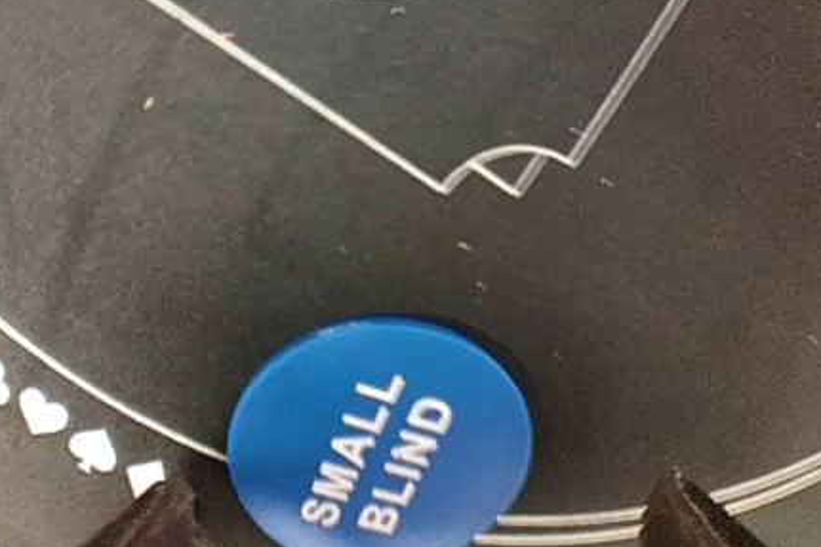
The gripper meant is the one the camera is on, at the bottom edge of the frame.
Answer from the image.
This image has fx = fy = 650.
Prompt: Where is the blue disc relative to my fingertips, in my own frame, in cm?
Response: left 0.6 centimeters, up 1.1 centimeters, forward 0.8 centimeters

